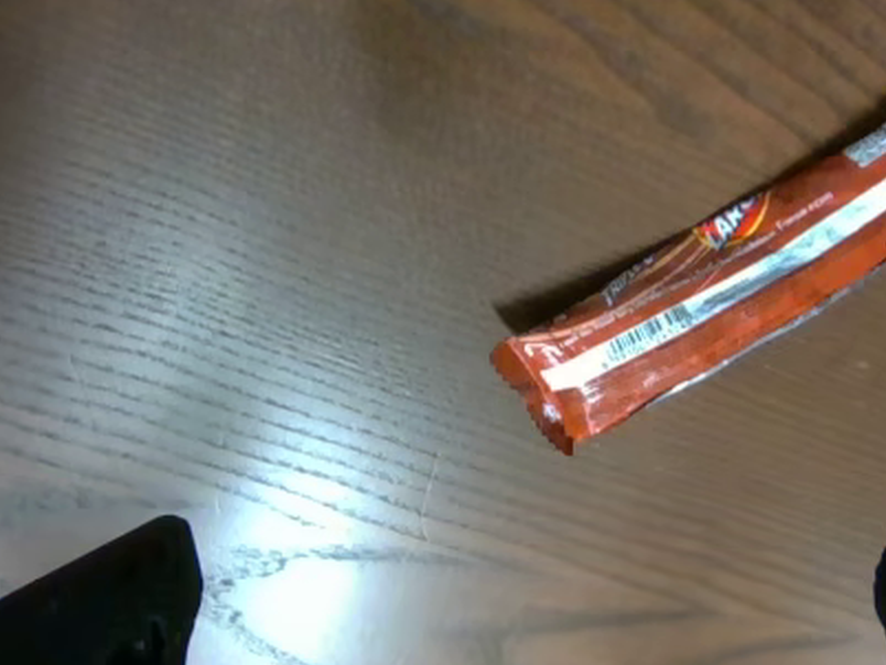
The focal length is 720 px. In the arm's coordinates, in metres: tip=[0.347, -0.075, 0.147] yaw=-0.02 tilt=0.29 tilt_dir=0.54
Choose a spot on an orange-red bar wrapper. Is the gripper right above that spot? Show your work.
Orange-red bar wrapper: at (752, 271)
Going straight down, the gripper lands at: (416, 272)
Error right in the image ≈ 0.111 m
Error up in the image ≈ 0.000 m
Image right, in the arm's axes = (cos(yaw), sin(yaw)) = (cos(-0.02), sin(-0.02)) = (1.000, -0.020)
Image up, in the arm's axes = (-sin(yaw), cos(yaw)) = (0.020, 1.000)
Move = error right · image right + error up · image up = 0.111 · (1.000, -0.020) + 0.000 · (0.020, 1.000) = (0.111, -0.002) m
Goal = tip + move = (0.347, -0.075) + (0.111, -0.002) = (0.458, -0.077) m
Length of the move = √(0.111² + (-0.002)²) = 0.111 m
Lined up (within 0.02 m)? 0.111 ≥ 0.02, so no
